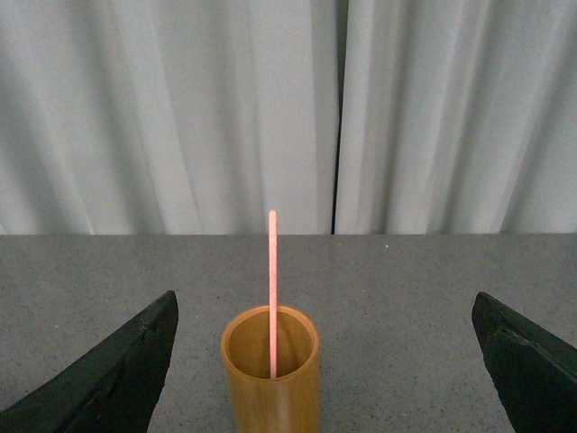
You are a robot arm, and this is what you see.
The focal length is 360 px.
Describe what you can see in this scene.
A brown cylindrical cup stands on a dark grey surface with a thin pink stick upright in it. Pale grey curtains hang across the background. Two black gripper fingers reach in from the lower left and right.
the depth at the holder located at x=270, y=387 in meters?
0.257 m
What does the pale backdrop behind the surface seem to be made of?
It seems to be made of fabric, hanging in folds like a curtain.
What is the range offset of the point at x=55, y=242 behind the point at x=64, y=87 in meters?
0.136 m
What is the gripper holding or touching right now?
Nothing; the fingers are open
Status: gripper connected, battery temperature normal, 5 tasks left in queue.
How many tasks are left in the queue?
There are 5 tasks left in the queue.
